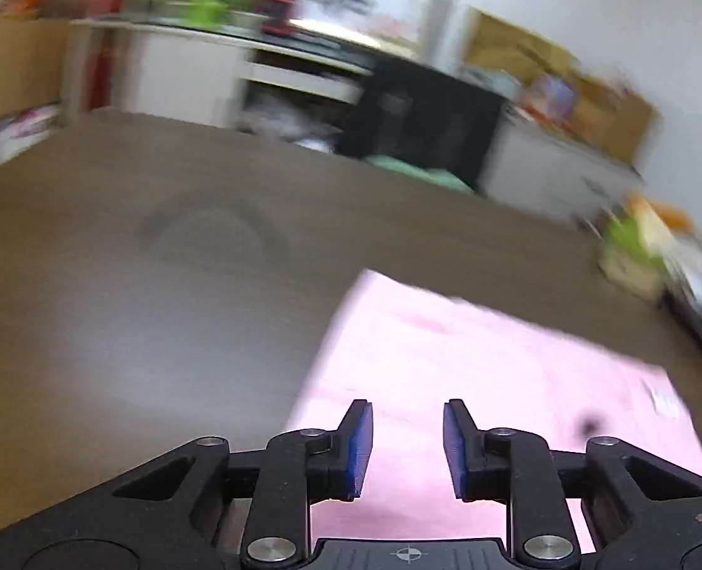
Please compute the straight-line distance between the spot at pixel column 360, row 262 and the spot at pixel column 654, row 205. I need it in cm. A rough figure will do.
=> 135 centimetres
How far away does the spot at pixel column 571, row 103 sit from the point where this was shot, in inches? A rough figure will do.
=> 67 inches
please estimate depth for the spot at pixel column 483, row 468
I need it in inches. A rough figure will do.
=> 4 inches
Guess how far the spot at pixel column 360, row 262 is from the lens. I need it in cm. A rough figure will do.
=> 43 centimetres
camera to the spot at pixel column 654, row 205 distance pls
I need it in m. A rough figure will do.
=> 1.31 metres
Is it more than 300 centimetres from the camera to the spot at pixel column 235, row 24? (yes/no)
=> No
